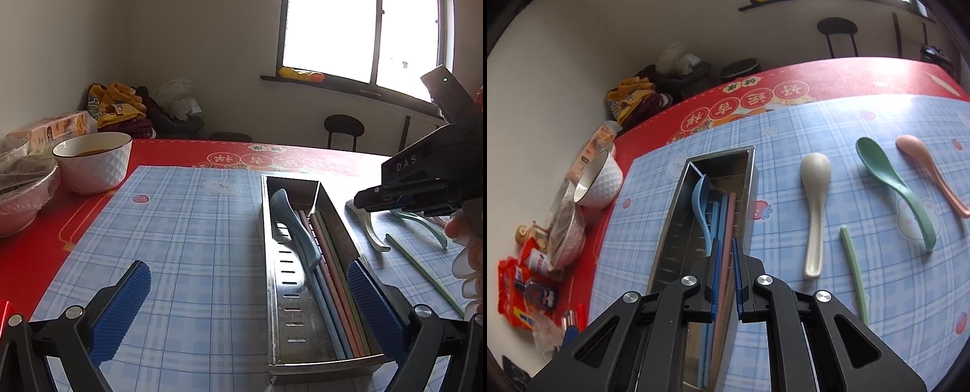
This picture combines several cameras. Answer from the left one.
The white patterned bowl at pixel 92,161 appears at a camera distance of 0.305 m.
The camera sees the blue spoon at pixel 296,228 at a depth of 0.278 m.
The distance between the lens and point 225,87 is 1.226 m.
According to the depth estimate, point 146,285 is 0.102 m from the camera.
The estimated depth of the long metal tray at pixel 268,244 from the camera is 0.216 m.
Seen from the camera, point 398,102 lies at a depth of 1.295 m.
